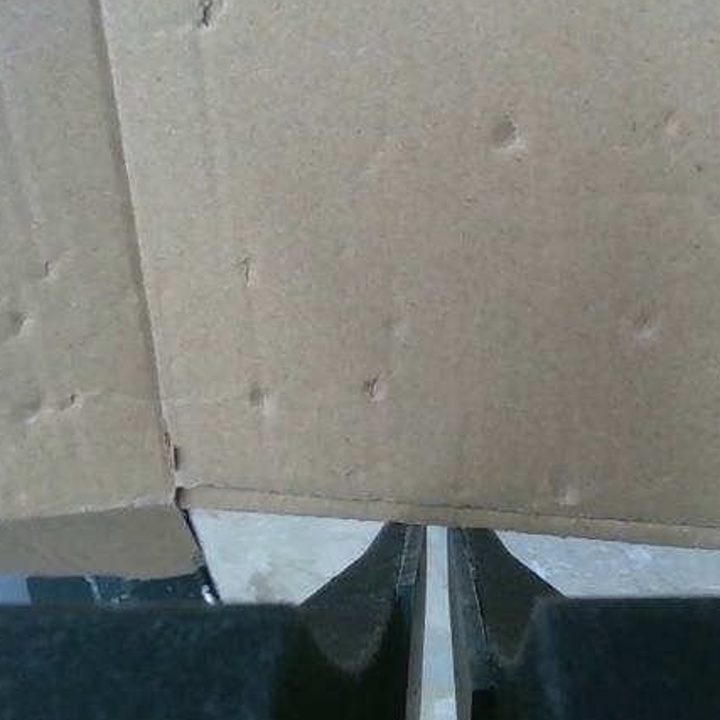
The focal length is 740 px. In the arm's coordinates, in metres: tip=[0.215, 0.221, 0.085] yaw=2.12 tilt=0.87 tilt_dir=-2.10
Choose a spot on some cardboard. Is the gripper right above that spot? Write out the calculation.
Cardboard: at (629, 245)
Going straight down, the gripper lands at: (437, 493)
Gap right in the picture ≈ 0.044 m
Gap up in the picture ≈ 0.047 m
Picture right, in the arm's axes = (cos(yaw), sin(yaw)) = (cos(2.12), sin(2.12)) = (-0.522, 0.853)
Picture up, in the arm's axes = (-sin(yaw), cos(yaw)) = (-0.853, -0.522)
Move = gap right * picture right + gap up * picture up = 0.044 * (-0.522, 0.853) + 0.047 * (-0.853, -0.522) = (-0.063, 0.013) m
Goal = tip + move = (0.215, 0.221) + (-0.063, 0.013) = (0.152, 0.234) m
Distance to move = sqrt((-0.063)^2 + 0.013^2) = 0.064 m
Lined up (within 0.02 m)? 0.064 >= 0.02, so no
